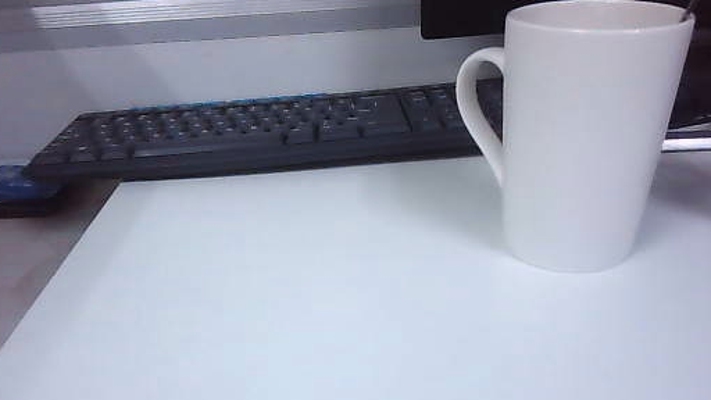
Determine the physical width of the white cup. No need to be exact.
5 inches.
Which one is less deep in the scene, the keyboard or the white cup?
The white cup.
